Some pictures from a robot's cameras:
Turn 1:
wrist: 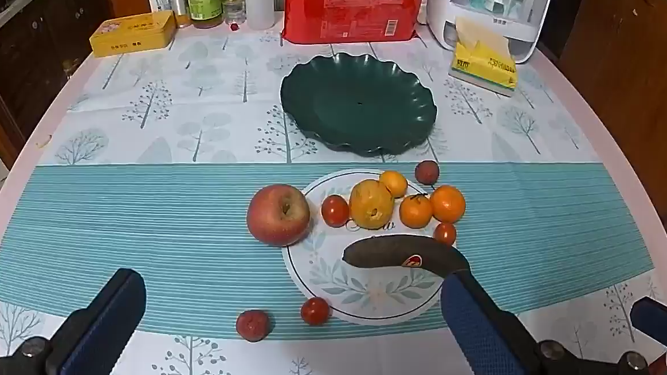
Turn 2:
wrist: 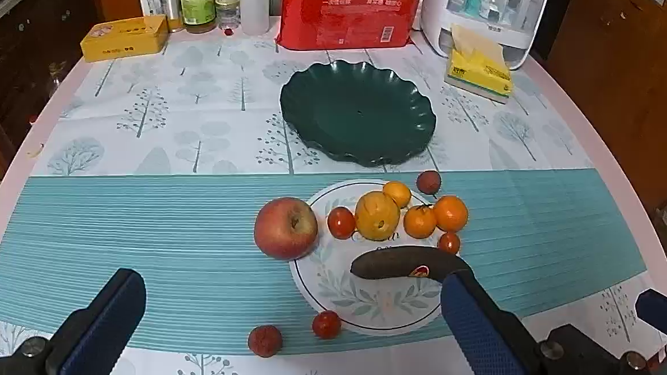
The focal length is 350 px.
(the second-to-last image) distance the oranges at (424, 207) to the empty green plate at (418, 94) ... 24.3 cm
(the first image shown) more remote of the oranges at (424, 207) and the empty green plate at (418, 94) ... the empty green plate
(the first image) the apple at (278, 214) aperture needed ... 6.5 cm
